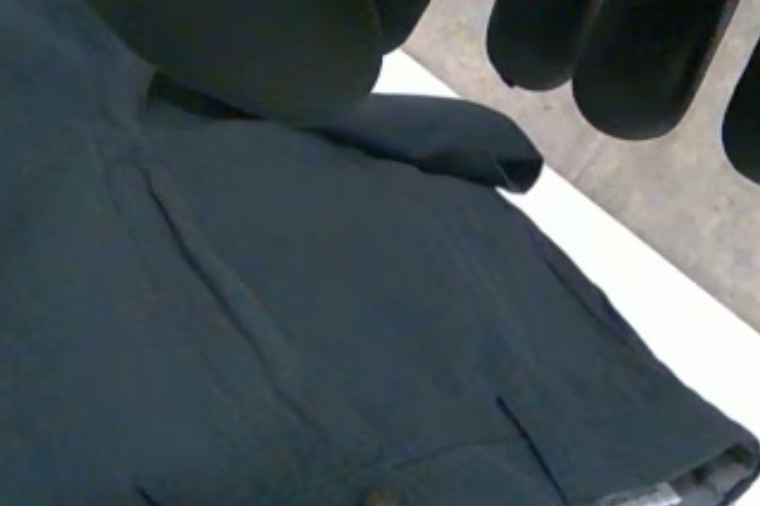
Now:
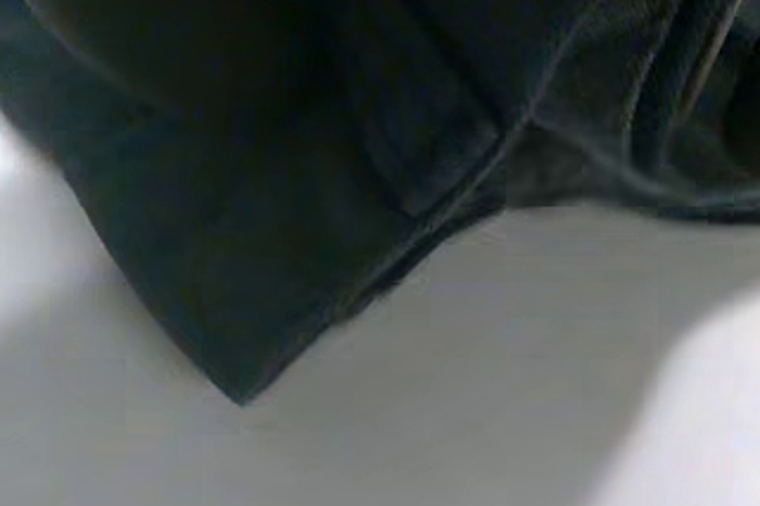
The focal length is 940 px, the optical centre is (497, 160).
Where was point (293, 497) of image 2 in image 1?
out of view
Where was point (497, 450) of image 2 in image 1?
out of view
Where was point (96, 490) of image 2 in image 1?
out of view
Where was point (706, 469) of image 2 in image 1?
out of view
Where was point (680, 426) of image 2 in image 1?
out of view
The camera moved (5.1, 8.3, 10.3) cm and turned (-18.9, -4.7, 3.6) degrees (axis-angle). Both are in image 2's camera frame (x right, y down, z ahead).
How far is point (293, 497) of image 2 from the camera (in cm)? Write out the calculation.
Same point in image 1: out of view, so can't triangulate
Estimated depth: about 23.4 cm
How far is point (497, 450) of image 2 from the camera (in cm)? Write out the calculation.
Same point in image 1: out of view, so can't triangulate
Estimated depth: about 26.1 cm
